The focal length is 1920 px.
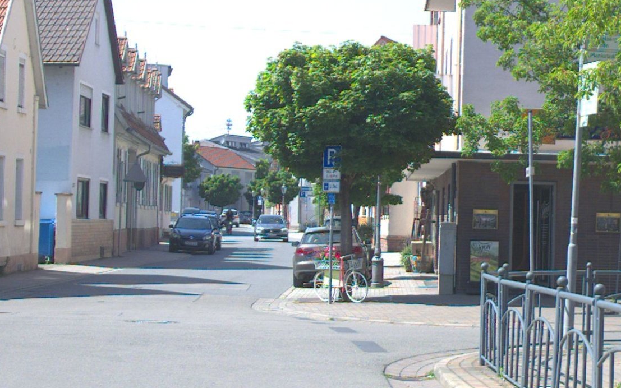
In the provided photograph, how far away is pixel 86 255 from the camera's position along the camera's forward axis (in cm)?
5596

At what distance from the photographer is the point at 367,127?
36334 mm

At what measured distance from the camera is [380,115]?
3645 centimetres

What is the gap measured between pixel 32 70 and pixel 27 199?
316cm

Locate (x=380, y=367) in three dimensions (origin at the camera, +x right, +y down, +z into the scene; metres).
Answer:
(0.73, 1.81, 20.11)

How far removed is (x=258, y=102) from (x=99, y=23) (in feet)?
69.2

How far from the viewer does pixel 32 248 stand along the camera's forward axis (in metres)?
47.8

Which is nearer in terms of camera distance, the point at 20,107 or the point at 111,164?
the point at 20,107

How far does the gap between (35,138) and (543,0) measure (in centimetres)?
1735

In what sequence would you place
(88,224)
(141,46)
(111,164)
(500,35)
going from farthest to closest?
1. (141,46)
2. (111,164)
3. (88,224)
4. (500,35)

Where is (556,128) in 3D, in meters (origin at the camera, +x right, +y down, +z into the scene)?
(4.22, -1.12, 32.83)

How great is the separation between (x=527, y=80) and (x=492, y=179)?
214 cm

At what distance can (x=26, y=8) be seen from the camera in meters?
45.4

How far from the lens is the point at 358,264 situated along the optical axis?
37313 mm

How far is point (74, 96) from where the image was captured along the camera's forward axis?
56.7 metres

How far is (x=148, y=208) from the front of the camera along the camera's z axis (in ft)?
247

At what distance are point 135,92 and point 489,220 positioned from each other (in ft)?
103

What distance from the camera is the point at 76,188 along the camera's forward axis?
2232 inches

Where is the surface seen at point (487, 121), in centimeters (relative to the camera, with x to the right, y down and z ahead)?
(315, -129, 3429)

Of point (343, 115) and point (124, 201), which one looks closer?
point (343, 115)

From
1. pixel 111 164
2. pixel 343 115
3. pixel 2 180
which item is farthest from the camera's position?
pixel 111 164

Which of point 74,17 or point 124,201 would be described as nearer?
point 74,17

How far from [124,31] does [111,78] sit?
289 centimetres
